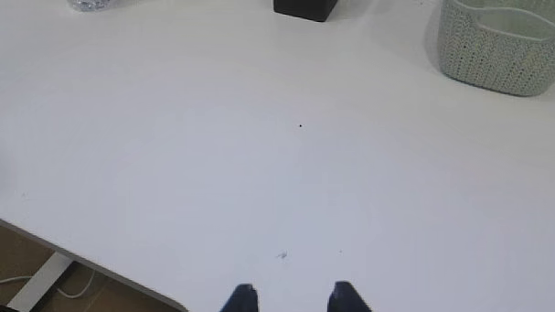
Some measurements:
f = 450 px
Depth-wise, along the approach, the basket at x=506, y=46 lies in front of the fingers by 37.1 cm.
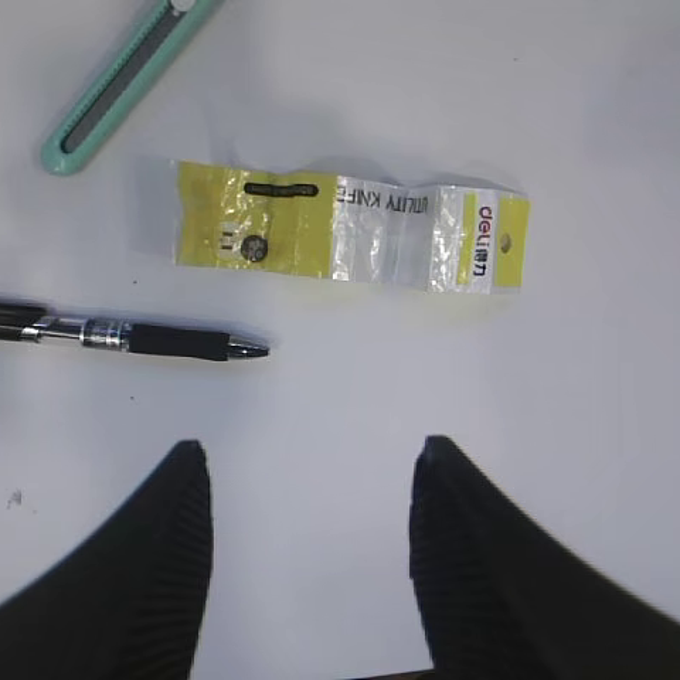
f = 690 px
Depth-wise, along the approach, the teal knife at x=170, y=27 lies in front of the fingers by 18.0 cm.
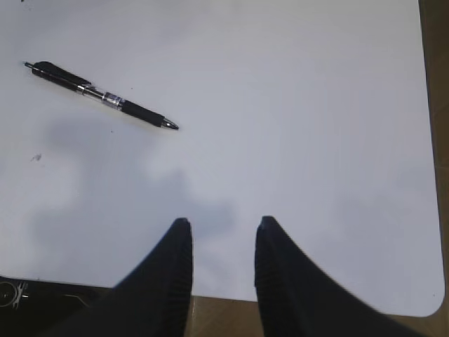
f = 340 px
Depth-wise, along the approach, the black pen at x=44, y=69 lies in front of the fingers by 21.6 cm.
